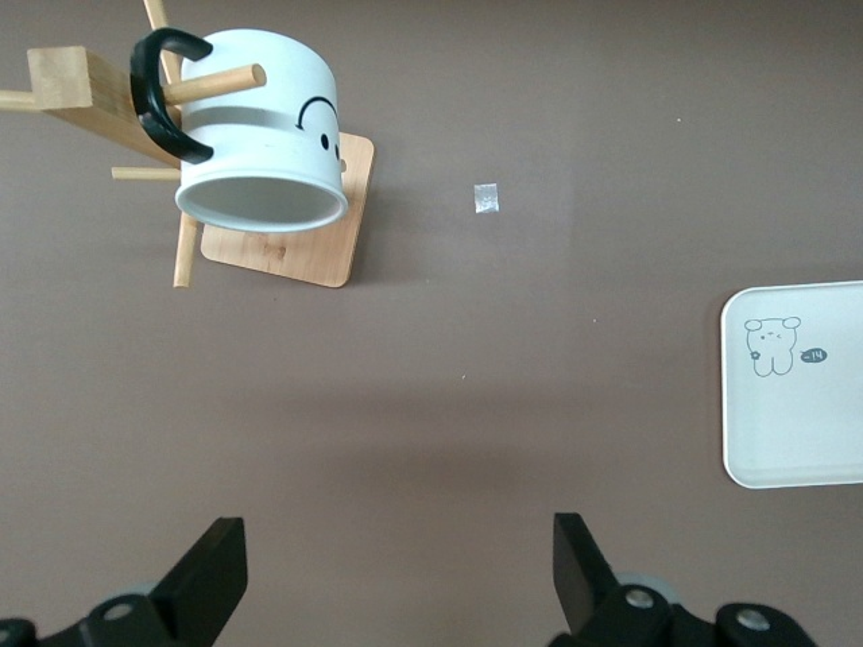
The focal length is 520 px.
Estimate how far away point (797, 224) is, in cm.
55.1
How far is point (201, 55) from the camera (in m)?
0.273
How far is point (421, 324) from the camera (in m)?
0.569
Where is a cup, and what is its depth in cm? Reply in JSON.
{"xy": [256, 148], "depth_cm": 26.7}
